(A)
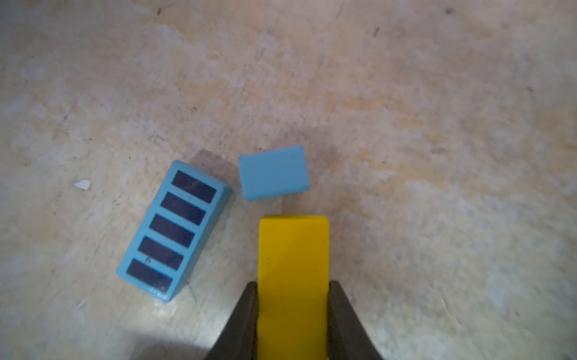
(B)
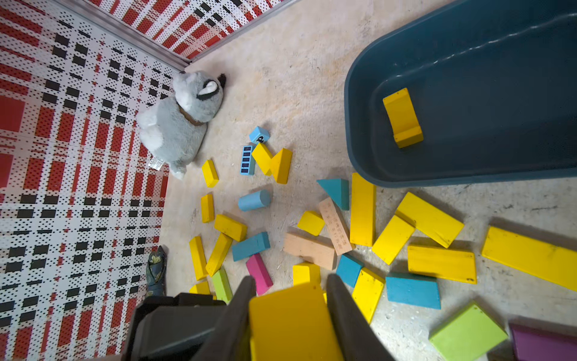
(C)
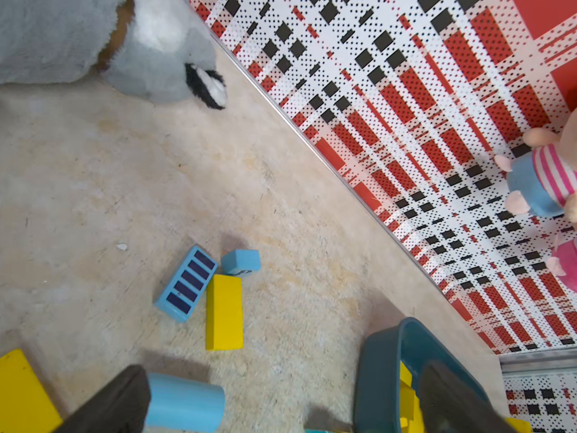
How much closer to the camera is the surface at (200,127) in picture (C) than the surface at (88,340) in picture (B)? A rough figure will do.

8 in

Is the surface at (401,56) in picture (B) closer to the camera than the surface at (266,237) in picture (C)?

yes

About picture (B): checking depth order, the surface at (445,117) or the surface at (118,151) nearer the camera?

the surface at (445,117)

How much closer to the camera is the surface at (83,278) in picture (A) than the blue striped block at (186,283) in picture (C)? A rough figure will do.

6 in

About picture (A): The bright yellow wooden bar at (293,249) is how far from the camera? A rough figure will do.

3 in

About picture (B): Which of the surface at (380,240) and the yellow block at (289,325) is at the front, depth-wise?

the yellow block at (289,325)

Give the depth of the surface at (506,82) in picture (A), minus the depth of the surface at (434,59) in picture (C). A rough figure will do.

-12 in

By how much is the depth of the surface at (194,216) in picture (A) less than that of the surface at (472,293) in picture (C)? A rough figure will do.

23 in

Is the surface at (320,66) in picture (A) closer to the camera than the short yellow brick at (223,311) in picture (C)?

yes

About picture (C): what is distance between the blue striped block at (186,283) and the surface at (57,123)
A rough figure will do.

7 in

